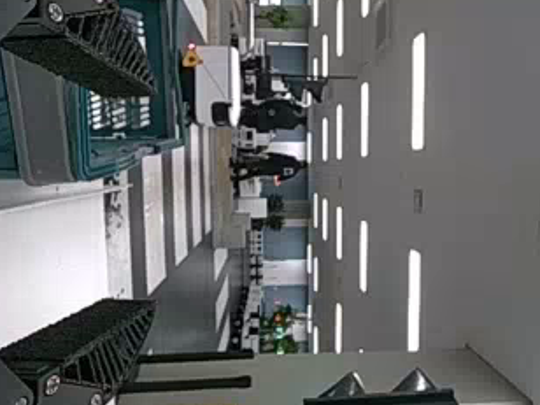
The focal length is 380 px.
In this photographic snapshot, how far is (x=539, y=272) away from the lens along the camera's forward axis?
2.26 m

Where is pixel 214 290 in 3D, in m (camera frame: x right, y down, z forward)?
(-0.975, 1.572, 6.906)

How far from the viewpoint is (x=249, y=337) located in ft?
30.74

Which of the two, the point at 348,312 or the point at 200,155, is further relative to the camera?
the point at 348,312

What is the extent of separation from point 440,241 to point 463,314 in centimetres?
74.8

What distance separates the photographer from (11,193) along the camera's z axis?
15.36 inches

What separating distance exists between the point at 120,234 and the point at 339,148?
662.9cm

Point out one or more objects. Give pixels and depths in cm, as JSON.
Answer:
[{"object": "crate", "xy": [55, 121], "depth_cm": 24.0}]

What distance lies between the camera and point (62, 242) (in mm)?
534

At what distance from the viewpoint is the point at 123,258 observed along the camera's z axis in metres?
2.71

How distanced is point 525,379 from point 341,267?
20.362ft

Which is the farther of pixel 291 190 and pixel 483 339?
pixel 291 190

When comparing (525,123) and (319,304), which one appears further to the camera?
(319,304)

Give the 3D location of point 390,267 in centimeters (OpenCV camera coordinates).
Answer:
(168.1, 90.8, 522.2)

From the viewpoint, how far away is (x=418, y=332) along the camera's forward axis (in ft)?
13.85

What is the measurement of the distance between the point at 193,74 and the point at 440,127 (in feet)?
8.02

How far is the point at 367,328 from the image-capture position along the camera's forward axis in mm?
6433

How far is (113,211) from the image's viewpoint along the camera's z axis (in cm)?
254.1
